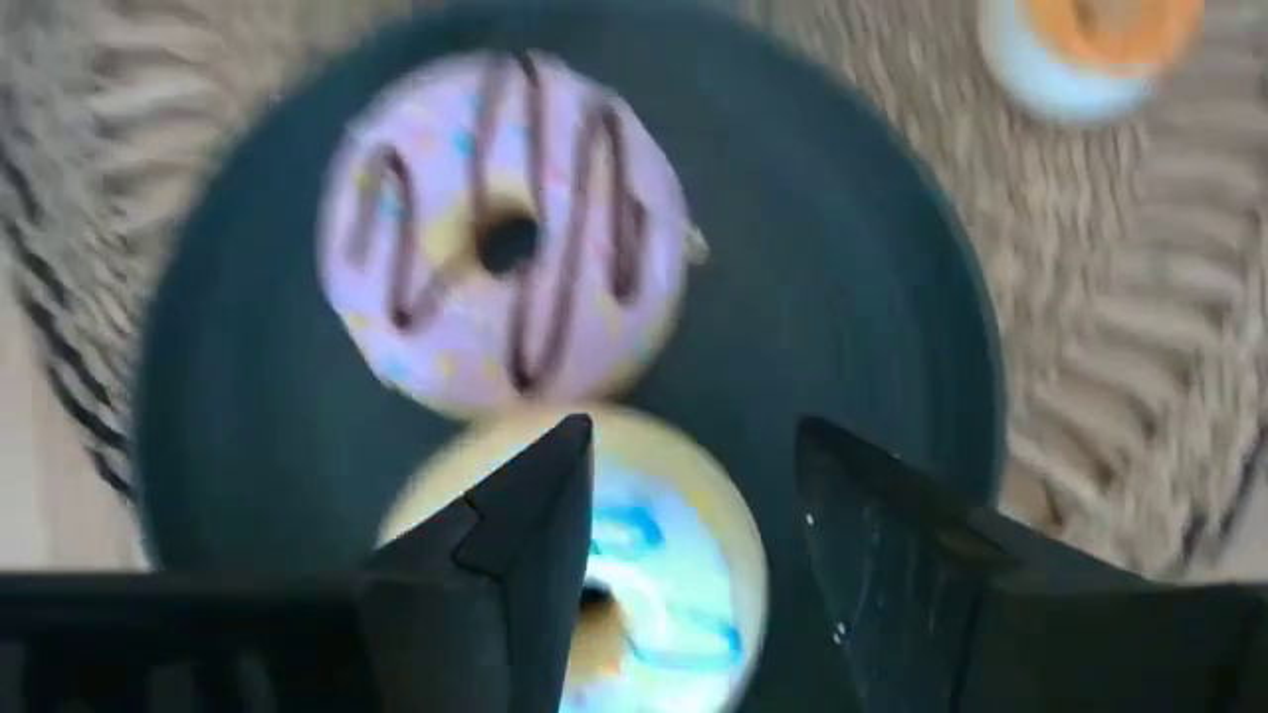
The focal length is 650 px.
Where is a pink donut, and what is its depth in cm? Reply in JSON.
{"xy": [504, 230], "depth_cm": 13.8}
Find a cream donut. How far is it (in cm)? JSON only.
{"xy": [666, 644], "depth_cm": 13.1}
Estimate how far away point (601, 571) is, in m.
0.128
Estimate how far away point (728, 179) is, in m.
0.166
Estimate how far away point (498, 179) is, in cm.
13.8
